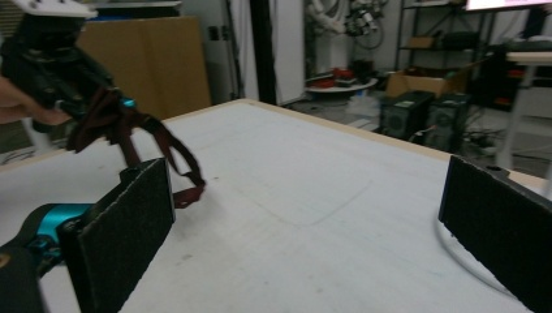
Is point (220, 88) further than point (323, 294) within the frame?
Yes

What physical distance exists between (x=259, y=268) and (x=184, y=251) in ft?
0.26

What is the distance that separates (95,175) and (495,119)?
272.6 cm

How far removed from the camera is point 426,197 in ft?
1.06

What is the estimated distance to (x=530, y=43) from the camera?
3.800 ft

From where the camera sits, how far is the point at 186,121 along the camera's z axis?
0.64m

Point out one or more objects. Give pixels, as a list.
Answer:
- bow tie [104, 120]
- thin strap [176, 162]

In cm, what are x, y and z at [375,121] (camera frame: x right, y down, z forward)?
(85.6, -29.2, 243.2)

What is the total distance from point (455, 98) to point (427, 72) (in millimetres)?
1035

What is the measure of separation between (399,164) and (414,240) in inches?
5.86

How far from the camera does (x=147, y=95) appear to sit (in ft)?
6.11

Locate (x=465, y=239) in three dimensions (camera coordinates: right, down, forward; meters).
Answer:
(0.057, 0.025, 0.084)

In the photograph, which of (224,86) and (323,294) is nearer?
(323,294)

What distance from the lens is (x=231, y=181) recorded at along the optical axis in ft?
1.27

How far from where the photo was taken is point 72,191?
0.40 meters

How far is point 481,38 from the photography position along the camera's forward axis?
2.56 meters

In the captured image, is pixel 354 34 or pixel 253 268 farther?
pixel 354 34

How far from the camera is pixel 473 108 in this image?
7.977 feet
